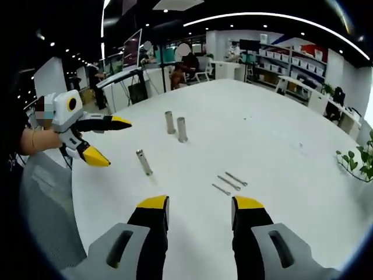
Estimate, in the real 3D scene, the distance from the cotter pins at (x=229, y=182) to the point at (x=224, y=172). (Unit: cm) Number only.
2.6
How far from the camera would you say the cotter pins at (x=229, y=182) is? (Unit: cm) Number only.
22.4
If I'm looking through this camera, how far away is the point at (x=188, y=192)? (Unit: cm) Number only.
21.3
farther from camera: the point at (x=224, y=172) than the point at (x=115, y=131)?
No
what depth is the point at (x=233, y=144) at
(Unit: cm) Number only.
31.0
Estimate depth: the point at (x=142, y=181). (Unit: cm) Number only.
23.2
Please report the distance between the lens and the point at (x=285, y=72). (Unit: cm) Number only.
316.5
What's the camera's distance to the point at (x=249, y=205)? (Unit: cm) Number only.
8.4
